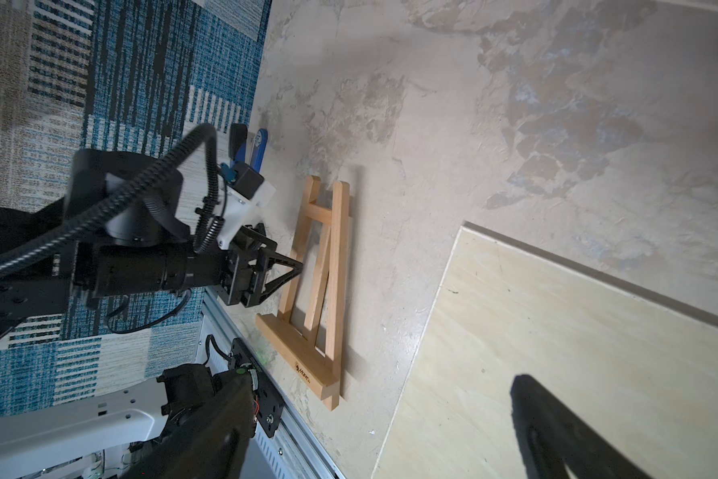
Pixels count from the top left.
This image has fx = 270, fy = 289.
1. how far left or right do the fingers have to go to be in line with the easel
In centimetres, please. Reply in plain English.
8.7 centimetres to the left to line up with the easel.
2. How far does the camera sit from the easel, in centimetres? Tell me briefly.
About 35.7 centimetres from the camera.
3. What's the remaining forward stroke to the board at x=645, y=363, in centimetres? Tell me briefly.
That'd be 6.7 centimetres.
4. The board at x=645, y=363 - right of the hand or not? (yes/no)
Yes
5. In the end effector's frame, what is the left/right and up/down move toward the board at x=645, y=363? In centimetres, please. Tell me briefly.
It's 17.6 centimetres to the right and 6.3 centimetres down.
